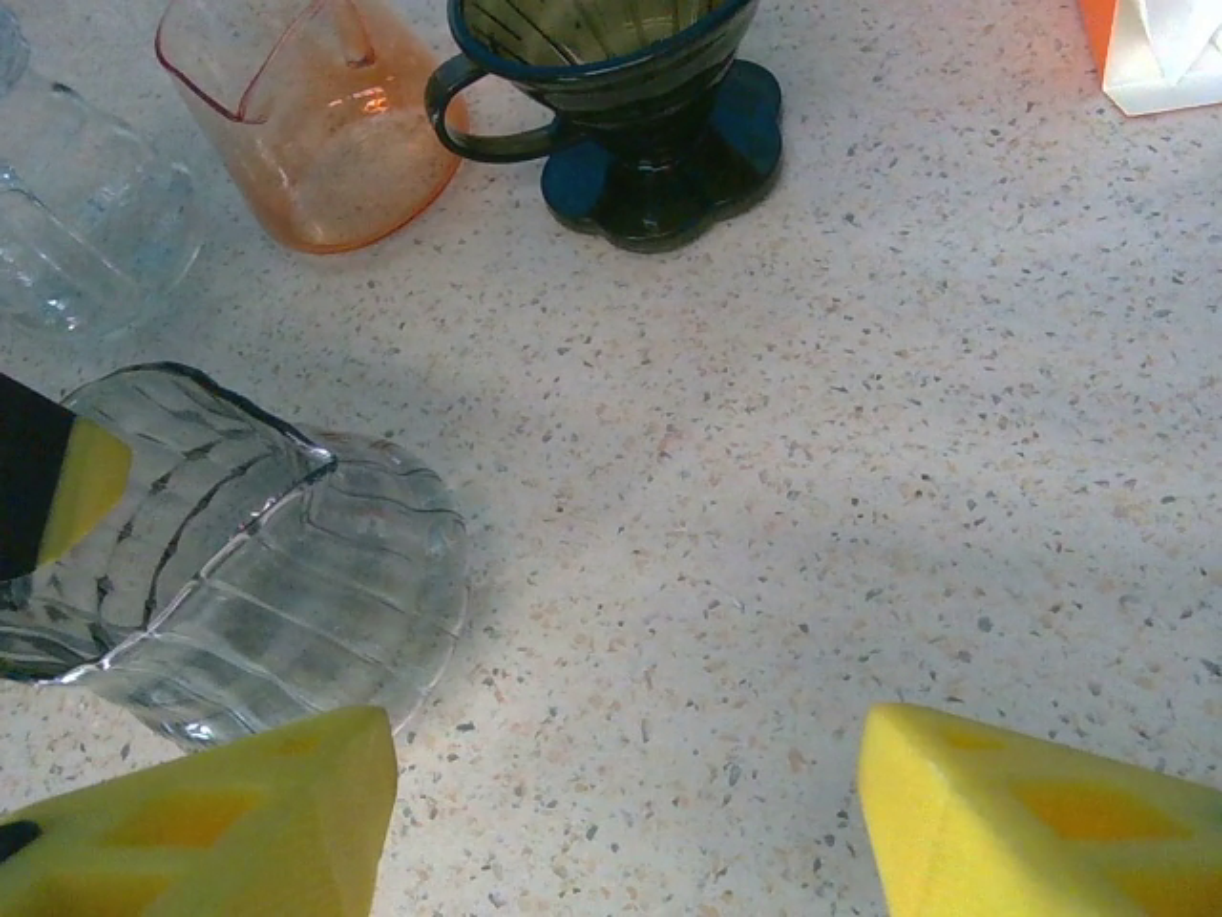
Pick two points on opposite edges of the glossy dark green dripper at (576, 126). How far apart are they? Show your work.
Actual size ≈ 12.4 cm
Edges: (434, 126), (778, 126)
Size in the image = 778 − 434 = 344 px
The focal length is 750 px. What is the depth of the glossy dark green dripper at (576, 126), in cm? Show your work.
Distance = focal length × actual size ÷ size in the image = 750 × 12.4 ÷ 344 = 27.0 cm
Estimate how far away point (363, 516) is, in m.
0.190
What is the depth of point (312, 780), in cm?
7.1
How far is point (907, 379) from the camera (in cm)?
23.0
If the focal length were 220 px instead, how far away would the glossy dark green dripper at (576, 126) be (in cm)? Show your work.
Distance = focal length × actual size ÷ size in the image = 220 × 12.4 ÷ 344 = 7.9 cm
